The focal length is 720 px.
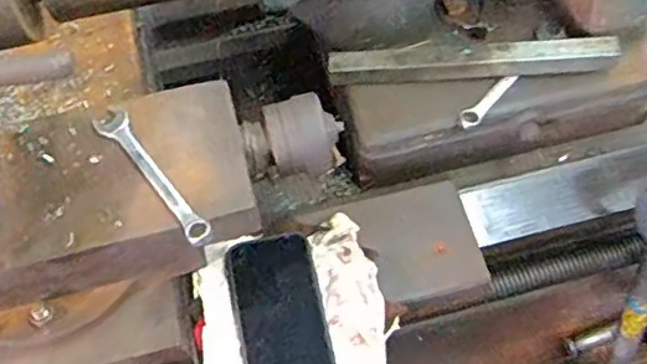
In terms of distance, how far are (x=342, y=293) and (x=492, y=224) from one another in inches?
7.95

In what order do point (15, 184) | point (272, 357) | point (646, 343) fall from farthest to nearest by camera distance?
point (646, 343), point (272, 357), point (15, 184)

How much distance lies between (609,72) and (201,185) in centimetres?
44.3

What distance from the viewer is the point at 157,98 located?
641mm

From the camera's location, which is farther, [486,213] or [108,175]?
[486,213]

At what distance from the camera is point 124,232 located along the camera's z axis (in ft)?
1.90

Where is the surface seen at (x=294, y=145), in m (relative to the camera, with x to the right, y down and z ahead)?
(-0.023, -0.030, 0.604)

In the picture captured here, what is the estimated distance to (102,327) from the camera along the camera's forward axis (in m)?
0.64

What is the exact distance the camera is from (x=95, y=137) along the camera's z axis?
62.2 cm

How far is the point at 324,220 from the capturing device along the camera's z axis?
2.385 feet

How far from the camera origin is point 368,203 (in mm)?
720

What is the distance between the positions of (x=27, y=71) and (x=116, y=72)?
283mm

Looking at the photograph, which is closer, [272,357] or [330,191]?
[272,357]

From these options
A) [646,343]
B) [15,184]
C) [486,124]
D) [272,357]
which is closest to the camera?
[15,184]

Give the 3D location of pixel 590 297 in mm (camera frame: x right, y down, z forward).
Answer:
(437, 189, 1142)

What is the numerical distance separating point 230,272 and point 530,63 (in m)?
0.37

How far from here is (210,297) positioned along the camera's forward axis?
2.268 ft

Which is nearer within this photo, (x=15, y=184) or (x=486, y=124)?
(x=15, y=184)

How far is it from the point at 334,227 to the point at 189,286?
15.3 centimetres

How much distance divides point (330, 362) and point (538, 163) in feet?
1.17

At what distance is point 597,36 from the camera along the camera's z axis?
28.55 inches

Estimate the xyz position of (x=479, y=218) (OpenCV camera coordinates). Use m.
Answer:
(0.172, 0.040, 0.776)

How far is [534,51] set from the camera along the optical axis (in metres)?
0.74
